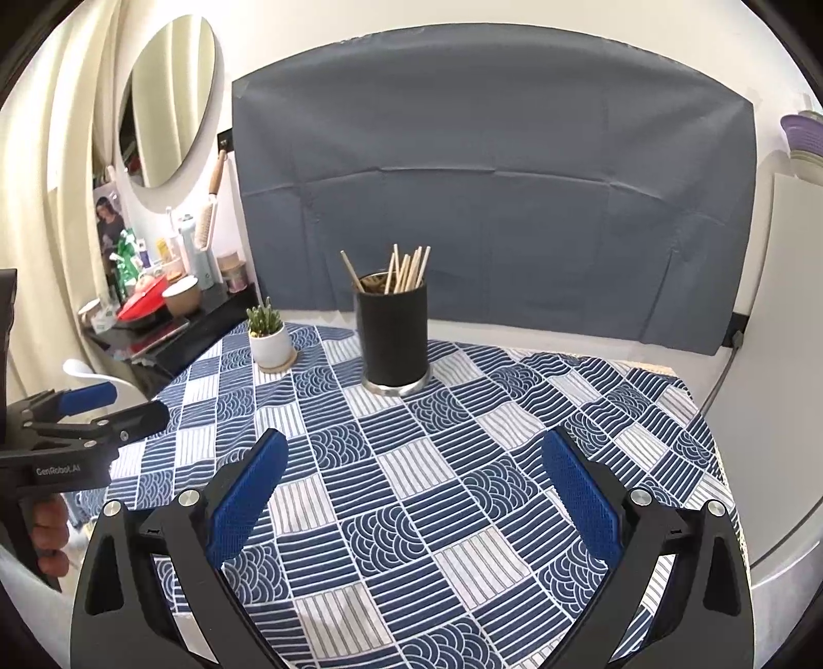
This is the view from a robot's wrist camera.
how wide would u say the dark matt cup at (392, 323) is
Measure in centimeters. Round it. Probably around 10 centimeters.
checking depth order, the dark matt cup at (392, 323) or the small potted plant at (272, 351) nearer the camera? The dark matt cup, by the look of it.
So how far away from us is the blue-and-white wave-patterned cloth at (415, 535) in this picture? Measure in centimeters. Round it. 28 centimeters or so.
